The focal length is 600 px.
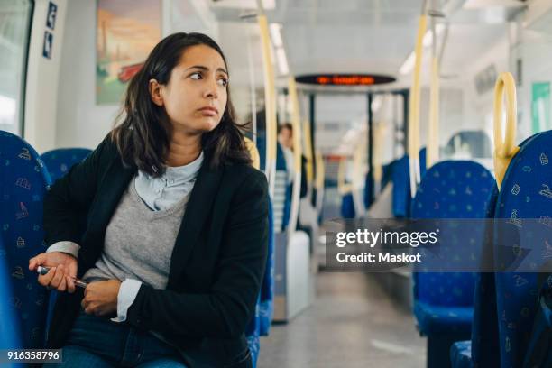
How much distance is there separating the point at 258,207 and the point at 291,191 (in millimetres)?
4092

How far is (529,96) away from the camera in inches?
150

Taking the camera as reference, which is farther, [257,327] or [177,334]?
[257,327]

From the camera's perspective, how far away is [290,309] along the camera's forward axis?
4.71m

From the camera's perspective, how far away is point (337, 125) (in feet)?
68.5

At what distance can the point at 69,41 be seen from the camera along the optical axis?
352 cm

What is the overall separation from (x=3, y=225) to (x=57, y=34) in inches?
92.0

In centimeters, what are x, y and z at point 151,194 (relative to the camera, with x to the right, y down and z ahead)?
(-29, 2, 141)

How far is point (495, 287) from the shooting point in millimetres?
1496

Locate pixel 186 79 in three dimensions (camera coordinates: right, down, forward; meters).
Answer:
(-0.21, -0.24, 1.39)

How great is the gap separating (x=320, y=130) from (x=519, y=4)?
1755 centimetres

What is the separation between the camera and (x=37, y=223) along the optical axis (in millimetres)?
1509

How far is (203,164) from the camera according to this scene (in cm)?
143

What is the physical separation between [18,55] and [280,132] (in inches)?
123

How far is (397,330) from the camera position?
4277 millimetres

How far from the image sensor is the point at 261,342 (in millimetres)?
3947

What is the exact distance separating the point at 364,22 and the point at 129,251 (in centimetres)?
530

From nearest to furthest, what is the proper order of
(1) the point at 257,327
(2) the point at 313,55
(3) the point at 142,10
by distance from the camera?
(1) the point at 257,327, (3) the point at 142,10, (2) the point at 313,55

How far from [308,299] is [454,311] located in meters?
2.88

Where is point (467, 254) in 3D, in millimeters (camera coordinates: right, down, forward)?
(813, 300, 2551)

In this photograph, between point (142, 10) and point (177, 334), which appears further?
point (142, 10)

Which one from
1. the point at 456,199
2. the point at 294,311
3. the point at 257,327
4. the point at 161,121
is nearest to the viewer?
the point at 161,121
